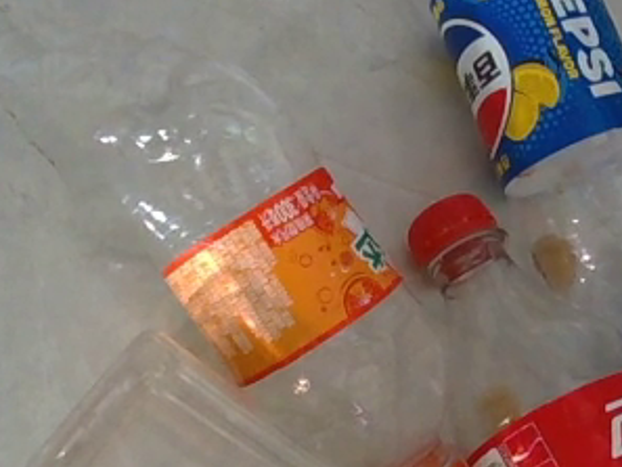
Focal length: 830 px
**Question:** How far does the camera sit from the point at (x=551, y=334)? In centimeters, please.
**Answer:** Depth: 26.9 cm.

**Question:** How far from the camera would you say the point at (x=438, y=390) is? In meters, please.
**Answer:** About 0.243 m.

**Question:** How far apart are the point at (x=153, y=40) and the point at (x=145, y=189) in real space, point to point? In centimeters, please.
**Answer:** Looks like 8.8 cm.

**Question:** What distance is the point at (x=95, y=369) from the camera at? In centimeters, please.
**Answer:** I'd say 25.1 cm.

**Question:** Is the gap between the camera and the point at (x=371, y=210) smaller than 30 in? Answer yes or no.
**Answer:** yes

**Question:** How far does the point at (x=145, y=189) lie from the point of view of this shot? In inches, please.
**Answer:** Around 9.0 in.

